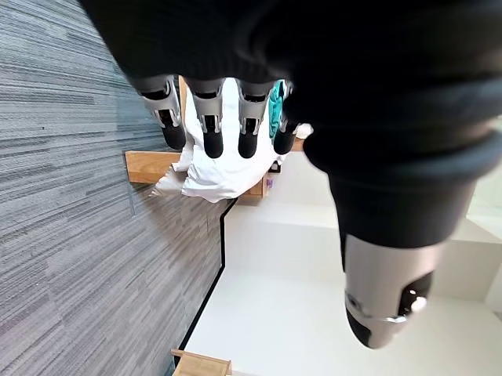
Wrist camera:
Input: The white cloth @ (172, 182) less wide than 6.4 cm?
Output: No.
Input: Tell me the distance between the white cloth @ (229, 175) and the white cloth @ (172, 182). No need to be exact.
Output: I get 23 cm.
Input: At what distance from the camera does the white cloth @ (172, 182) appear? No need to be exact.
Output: That's 92 cm.
